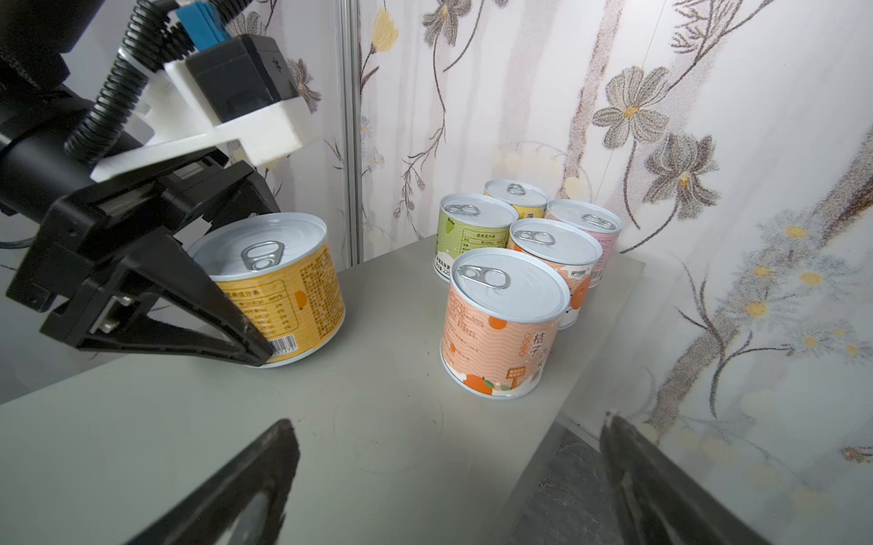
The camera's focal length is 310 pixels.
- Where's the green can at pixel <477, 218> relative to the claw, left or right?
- right
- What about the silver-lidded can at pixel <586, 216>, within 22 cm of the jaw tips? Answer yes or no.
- no
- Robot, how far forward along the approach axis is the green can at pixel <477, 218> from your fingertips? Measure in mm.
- 201 mm
